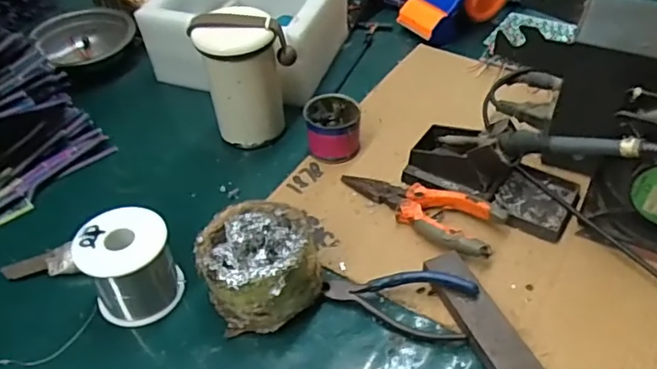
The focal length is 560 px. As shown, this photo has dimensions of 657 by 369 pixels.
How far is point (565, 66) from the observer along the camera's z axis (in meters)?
0.466

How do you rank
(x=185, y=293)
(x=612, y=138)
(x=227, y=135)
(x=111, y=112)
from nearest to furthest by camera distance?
(x=612, y=138)
(x=185, y=293)
(x=227, y=135)
(x=111, y=112)

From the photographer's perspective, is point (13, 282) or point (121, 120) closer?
point (13, 282)

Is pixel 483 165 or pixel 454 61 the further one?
pixel 454 61

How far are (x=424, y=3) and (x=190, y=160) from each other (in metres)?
0.376

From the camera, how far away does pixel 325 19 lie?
0.660m

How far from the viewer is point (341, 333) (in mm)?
430

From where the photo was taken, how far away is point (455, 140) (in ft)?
1.707

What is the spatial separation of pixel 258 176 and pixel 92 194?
0.546 ft

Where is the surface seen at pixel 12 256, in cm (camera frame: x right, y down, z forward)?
(-28.2, 6.5, 51.2)

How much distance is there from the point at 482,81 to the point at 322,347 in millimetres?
381

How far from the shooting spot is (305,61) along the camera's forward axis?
612 mm

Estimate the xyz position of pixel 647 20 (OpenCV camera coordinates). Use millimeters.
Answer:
(271, -140, 471)

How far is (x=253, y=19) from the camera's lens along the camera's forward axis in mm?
524

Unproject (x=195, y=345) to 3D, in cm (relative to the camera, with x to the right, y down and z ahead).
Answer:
(-10.1, 12.3, 43.5)

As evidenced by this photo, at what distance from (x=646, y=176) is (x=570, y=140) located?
2.44 inches

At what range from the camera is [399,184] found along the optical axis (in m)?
0.535

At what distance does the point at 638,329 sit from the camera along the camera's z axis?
41.2 cm

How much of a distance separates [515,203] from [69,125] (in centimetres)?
47.4

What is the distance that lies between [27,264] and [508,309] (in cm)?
40.4

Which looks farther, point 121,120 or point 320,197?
point 121,120

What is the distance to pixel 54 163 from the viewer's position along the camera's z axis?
0.594 meters

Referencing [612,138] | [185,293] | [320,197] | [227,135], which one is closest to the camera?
[612,138]
